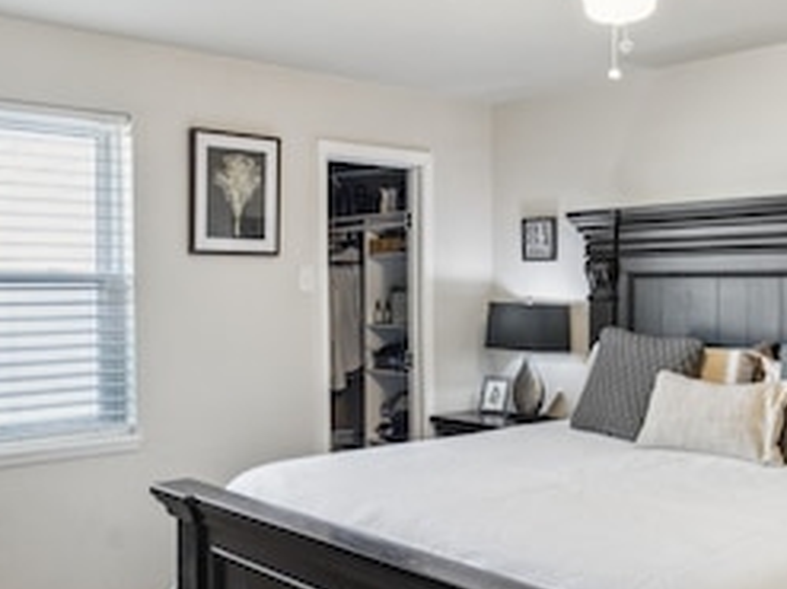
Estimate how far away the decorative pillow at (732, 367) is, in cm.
372.3
